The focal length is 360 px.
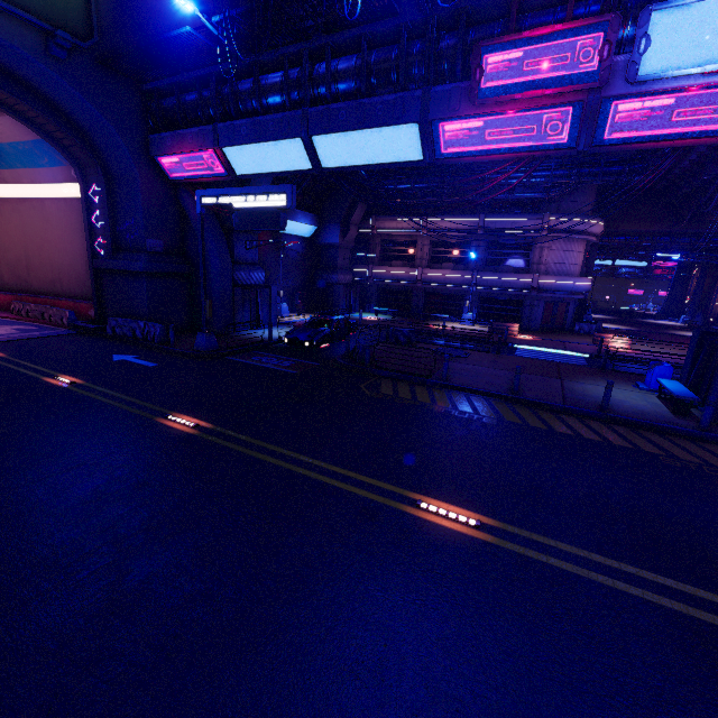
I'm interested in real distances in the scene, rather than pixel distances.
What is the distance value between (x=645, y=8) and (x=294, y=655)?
15408 mm

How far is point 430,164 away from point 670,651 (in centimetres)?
1455

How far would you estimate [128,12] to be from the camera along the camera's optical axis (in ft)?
55.8

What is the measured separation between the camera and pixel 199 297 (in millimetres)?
21797

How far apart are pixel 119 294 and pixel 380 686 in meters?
22.9

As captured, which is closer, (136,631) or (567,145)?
(136,631)

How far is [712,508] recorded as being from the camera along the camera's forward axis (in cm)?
755

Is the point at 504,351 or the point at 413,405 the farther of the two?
the point at 504,351

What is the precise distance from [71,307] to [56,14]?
15.6 meters

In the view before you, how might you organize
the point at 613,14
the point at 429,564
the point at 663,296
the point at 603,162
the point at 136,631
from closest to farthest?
1. the point at 136,631
2. the point at 429,564
3. the point at 613,14
4. the point at 603,162
5. the point at 663,296

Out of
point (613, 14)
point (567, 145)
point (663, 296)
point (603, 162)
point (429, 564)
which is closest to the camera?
point (429, 564)

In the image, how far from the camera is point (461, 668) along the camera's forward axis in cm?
420

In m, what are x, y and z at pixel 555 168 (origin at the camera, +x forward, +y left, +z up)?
(21.92, -12.02, 11.61)

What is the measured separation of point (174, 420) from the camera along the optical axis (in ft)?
33.3

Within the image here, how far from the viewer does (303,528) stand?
20.6ft

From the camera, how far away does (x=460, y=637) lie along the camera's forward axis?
4.54m

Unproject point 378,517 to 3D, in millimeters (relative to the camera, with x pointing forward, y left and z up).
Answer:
(6664, -364, -2947)

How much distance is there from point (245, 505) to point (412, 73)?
14499mm

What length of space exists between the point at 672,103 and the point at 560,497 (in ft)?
36.1

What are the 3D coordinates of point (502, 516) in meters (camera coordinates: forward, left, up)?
(6.90, -2.75, -3.03)

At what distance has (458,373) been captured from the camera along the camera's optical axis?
1614 cm

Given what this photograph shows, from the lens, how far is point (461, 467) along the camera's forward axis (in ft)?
28.2

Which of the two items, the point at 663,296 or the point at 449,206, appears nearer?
the point at 449,206
